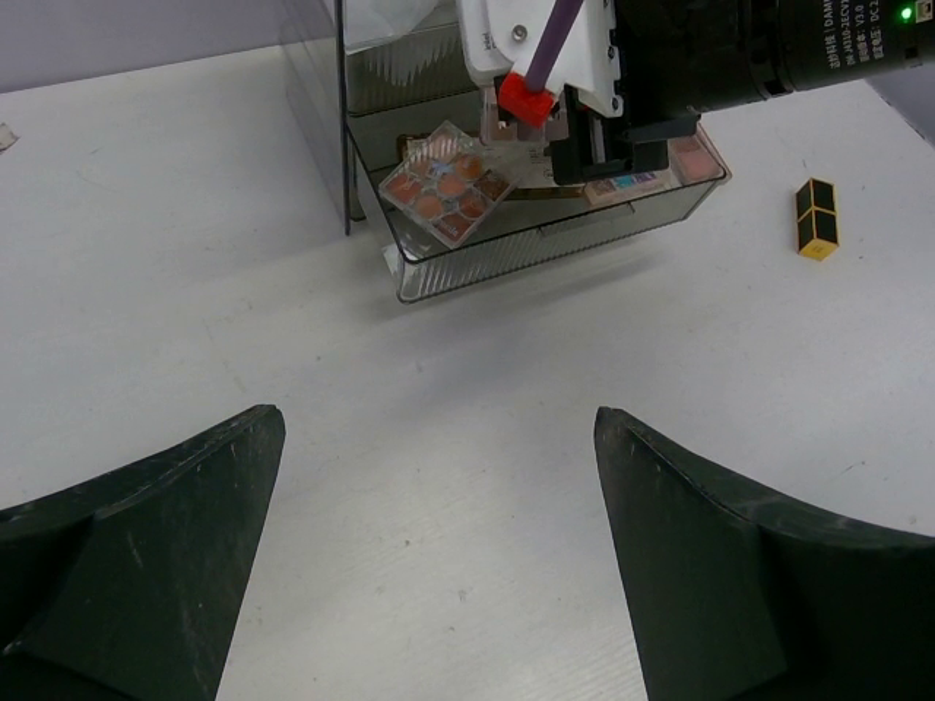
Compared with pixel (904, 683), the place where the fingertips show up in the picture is higher.
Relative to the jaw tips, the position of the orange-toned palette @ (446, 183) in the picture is higher.
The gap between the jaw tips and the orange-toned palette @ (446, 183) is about 26.9 centimeters.
